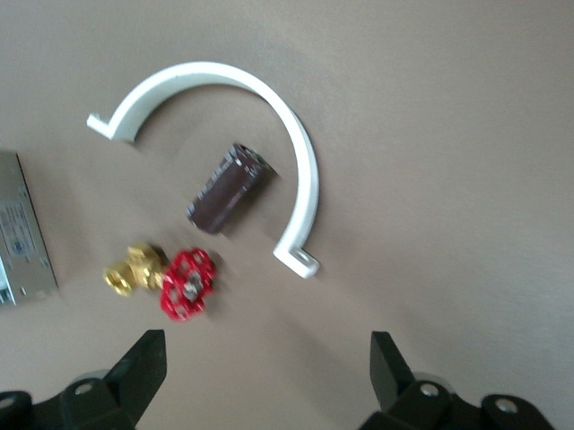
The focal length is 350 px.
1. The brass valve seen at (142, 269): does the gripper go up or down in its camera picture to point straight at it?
Up
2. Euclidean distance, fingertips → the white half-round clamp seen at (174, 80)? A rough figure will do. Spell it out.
Nineteen centimetres
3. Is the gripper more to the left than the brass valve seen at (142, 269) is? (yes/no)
No
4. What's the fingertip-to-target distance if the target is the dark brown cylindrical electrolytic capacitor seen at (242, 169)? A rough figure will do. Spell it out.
Twelve centimetres
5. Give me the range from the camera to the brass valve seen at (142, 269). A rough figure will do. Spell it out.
Twenty-five centimetres
